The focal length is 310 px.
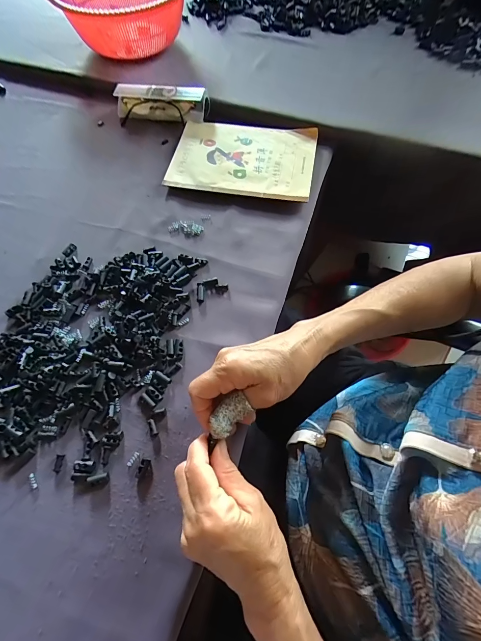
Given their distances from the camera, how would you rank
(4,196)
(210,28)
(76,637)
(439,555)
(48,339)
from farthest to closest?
1. (210,28)
2. (4,196)
3. (48,339)
4. (76,637)
5. (439,555)

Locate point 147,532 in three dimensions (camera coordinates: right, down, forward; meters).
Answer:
(-0.083, 0.188, 0.273)

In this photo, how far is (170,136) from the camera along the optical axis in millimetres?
503

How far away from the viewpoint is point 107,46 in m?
0.567

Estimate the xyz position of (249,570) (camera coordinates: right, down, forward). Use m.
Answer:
(0.007, 0.178, 0.220)

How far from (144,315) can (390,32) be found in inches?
30.34

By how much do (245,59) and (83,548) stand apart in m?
0.800

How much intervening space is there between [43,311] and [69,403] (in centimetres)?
11.9

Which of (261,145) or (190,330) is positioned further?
(261,145)

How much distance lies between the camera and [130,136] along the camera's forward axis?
1.676 feet

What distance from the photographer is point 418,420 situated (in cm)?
24.1

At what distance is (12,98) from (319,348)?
2.356 ft

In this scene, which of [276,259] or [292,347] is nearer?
[292,347]

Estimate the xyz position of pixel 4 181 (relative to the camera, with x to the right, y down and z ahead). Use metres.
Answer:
(-0.362, -0.213, 0.472)

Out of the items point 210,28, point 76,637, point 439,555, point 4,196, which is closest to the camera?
point 439,555

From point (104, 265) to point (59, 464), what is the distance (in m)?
0.233

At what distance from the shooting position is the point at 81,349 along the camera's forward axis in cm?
34.4

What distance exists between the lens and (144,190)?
17.94 inches

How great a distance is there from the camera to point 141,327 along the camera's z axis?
0.345 metres

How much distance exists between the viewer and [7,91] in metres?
0.575

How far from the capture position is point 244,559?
0.218 metres

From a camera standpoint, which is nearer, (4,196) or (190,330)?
(190,330)

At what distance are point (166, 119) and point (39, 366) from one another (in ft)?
1.450
